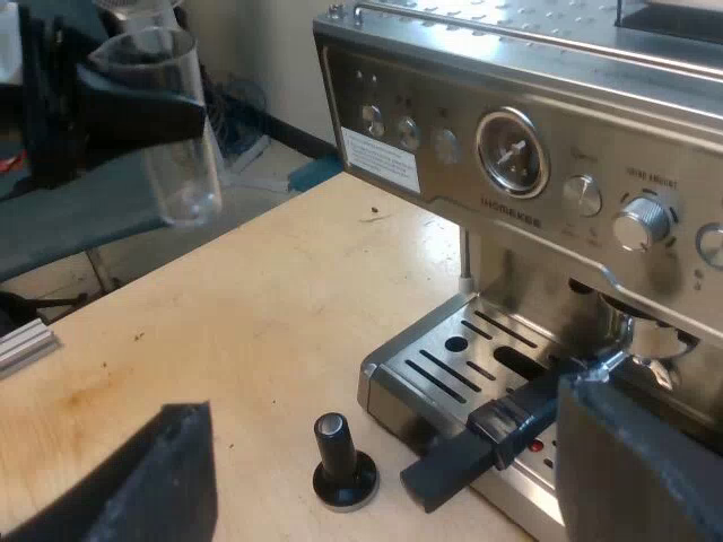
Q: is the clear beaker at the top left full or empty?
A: it looks empty
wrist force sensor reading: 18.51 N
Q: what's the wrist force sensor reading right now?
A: the wrist force sensor reads 18.51 N.
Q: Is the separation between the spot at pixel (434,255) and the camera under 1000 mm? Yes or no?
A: Yes.
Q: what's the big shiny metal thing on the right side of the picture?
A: it's an espresso machine.
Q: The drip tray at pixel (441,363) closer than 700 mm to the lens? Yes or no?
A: Yes.
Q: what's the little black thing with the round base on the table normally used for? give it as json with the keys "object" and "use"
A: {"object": "coffee tamper", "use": "pressing ground coffee down in a portafilter"}
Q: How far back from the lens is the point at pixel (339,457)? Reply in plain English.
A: The point at pixel (339,457) appears at a camera distance of 499 mm.
